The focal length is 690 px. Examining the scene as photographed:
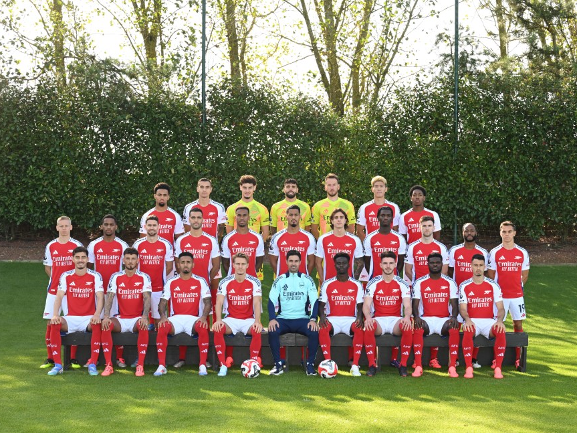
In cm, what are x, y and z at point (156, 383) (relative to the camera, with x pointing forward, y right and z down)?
(686, -131, 166)

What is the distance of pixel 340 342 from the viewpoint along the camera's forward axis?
752 cm

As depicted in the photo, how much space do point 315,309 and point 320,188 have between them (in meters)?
6.36

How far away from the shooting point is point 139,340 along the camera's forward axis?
7.39 m

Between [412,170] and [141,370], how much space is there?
316 inches

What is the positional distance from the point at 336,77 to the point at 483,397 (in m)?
13.7

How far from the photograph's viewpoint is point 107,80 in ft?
45.2

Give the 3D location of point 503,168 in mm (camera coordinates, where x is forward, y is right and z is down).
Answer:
(13593, 4241, -948)

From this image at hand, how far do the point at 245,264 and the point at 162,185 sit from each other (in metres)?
1.87

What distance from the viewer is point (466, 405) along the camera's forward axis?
6.04 metres

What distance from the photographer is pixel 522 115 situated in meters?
13.7

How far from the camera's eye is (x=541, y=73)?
14.7m

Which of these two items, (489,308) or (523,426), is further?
(489,308)

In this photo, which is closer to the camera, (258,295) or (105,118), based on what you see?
(258,295)

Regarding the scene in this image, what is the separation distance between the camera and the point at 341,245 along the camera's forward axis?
27.7ft

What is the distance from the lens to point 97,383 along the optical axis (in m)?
6.83

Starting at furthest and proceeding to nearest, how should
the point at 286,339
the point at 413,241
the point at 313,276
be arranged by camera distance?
the point at 313,276 > the point at 413,241 > the point at 286,339

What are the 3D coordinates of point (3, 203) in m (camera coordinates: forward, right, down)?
(13.58, -5.63, -0.25)

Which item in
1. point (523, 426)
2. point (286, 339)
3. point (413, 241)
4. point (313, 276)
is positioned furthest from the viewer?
point (313, 276)

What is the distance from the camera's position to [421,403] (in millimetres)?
6145

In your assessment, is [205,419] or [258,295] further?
[258,295]

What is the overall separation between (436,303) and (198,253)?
2896 millimetres

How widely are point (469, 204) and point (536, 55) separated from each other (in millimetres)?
4114
